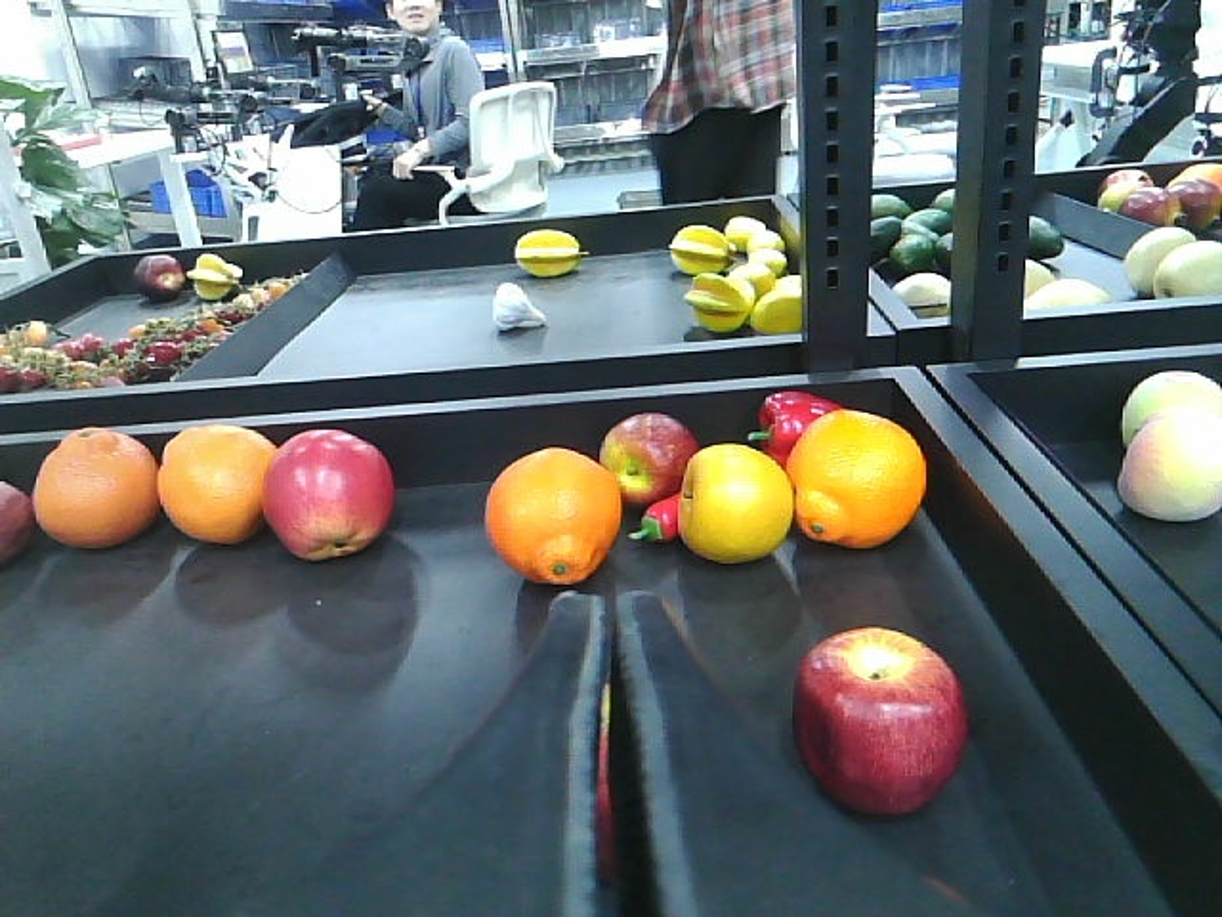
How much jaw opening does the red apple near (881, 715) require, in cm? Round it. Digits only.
8
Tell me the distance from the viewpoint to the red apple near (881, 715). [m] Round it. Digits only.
0.43
